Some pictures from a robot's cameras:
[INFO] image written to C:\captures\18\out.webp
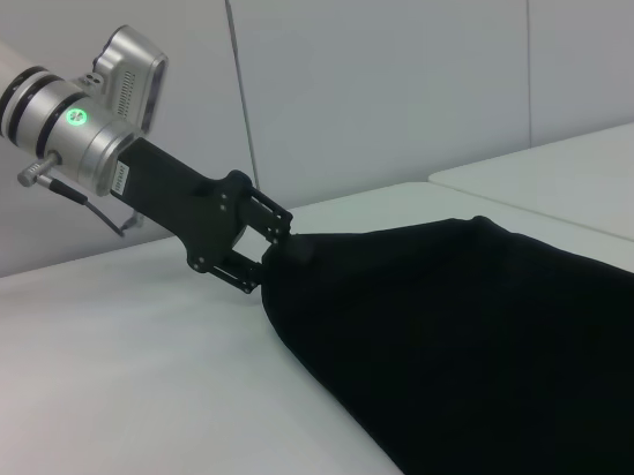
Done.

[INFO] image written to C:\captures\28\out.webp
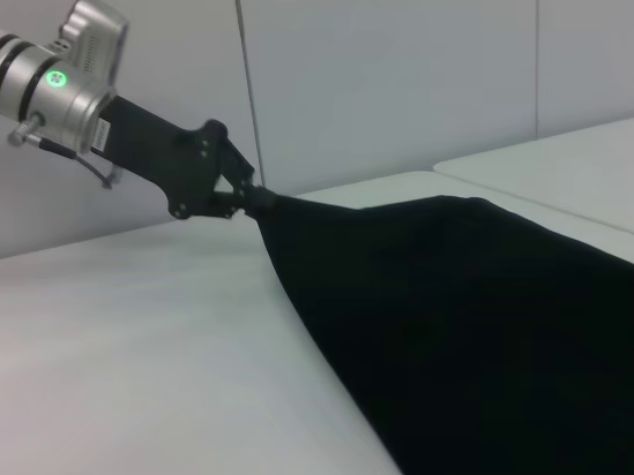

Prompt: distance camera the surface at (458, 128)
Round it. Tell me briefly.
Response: The camera is 87 cm from the surface at (458, 128).

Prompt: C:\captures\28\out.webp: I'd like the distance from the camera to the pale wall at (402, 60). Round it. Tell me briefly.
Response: Looks like 81 cm.

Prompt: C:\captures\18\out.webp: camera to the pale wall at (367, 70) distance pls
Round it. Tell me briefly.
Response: Estimated at 80 cm.

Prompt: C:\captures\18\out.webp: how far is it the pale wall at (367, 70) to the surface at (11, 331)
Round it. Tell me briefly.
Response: About 47 cm apart.

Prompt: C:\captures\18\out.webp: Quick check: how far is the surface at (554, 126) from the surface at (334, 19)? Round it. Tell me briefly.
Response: Just about 35 cm.

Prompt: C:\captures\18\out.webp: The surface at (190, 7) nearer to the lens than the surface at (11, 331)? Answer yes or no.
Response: no

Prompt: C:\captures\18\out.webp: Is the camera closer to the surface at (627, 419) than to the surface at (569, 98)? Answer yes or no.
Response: yes

